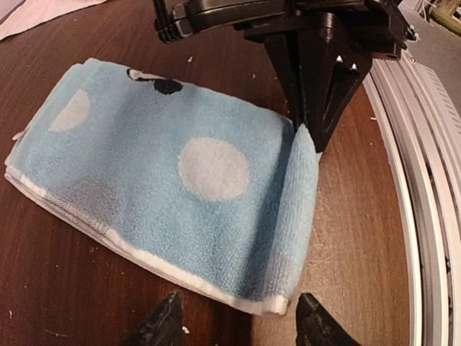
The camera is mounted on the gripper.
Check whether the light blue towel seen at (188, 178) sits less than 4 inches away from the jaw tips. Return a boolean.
true
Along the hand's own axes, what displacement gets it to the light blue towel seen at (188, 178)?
left 1.2 inches, up 1.1 inches, forward 2.8 inches
